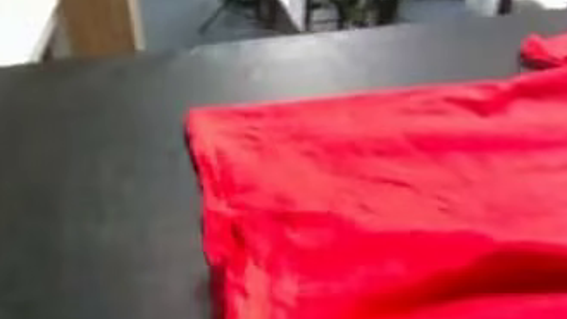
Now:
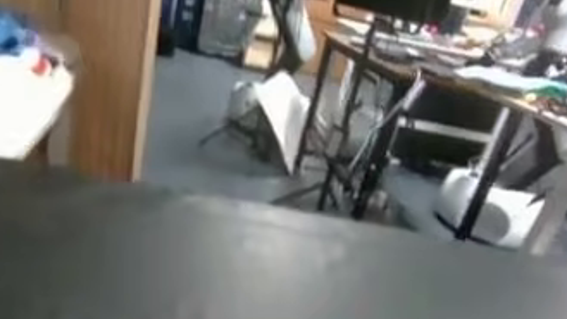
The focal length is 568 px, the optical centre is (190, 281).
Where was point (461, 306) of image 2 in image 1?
[471, 72]
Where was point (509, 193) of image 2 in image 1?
out of view
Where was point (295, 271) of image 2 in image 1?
[304, 84]
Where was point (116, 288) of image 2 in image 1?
[144, 136]
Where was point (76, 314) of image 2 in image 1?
[115, 163]
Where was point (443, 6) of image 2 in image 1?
out of view
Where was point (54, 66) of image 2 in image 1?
out of view
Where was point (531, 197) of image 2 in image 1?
out of view
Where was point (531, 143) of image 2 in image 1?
out of view
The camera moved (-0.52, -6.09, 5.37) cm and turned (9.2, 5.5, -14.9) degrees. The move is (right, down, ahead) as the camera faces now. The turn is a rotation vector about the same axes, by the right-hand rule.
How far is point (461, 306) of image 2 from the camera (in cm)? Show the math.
Same point in image 1: (471, 72)
Lens distortion: small
Without the rotation = (471, 72) rotated by (-9.2, -5.5, 14.9) degrees = (427, 242)
Shift in y = 242 - 306 = -64 px
Pixels from centre = 242 - 281 = -39 px
Depth = (focal length * move down - pixels from centre * move ahead) / shift = (568 * (-6.09) - (-39) * 5.37) / (-64) = (-3459.12 - (-209.43)) / (-64) = -3249.69 / (-64) = 50.8 cm
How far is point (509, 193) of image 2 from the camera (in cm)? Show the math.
Same point in image 1: out of view, so can't triangulate
Estimated depth: about 268.5 cm
